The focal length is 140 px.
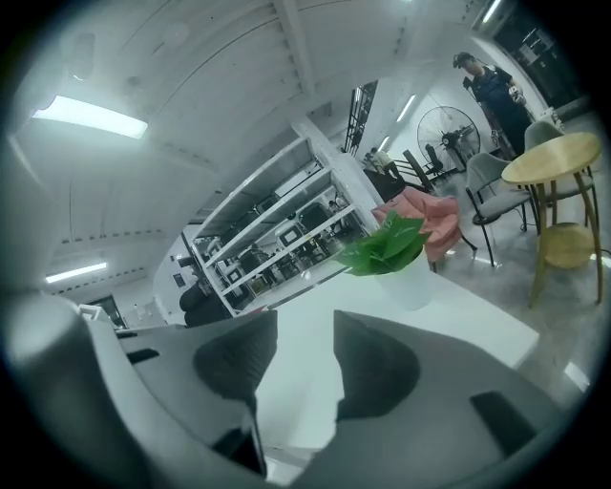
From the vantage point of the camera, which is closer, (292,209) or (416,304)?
(416,304)

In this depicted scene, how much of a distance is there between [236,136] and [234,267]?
74.46 inches

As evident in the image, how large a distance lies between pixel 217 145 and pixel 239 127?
1.341 ft

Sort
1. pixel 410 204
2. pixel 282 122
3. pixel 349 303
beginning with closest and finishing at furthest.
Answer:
1. pixel 349 303
2. pixel 410 204
3. pixel 282 122

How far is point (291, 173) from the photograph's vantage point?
177.8cm

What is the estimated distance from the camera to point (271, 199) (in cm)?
146.2

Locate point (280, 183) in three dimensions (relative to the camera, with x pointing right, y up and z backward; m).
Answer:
(-0.330, 0.785, -1.841)

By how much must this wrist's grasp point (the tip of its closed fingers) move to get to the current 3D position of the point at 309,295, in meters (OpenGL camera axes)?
(0.029, -0.184, -0.504)

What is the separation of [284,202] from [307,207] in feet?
0.791

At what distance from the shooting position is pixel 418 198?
1.281 m

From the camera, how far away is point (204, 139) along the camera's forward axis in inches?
56.32

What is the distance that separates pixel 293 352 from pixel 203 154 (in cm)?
248.0

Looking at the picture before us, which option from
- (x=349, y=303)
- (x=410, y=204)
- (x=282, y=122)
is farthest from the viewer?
(x=282, y=122)

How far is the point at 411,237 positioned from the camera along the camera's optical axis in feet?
0.499

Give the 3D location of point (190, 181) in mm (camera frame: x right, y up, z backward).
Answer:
(-1814, 955, -1828)

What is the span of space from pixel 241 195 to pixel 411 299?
5.604 ft

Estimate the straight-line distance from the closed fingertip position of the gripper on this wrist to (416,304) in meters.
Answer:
0.220

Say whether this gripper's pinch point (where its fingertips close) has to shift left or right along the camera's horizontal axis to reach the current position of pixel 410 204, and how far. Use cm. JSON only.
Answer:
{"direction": "right", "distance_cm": 120.6}

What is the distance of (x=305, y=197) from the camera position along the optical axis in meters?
1.618

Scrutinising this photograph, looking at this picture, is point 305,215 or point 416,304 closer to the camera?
point 416,304

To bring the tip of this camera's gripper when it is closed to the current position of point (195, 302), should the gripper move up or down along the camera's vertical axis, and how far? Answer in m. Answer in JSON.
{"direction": "down", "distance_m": 0.395}

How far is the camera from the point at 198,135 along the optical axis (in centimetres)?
130.4

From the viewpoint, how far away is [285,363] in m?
0.276

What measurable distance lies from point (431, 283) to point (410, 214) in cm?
152.5

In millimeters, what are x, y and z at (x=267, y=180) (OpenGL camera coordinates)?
(-437, 724, -1598)

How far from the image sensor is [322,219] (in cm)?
138.3
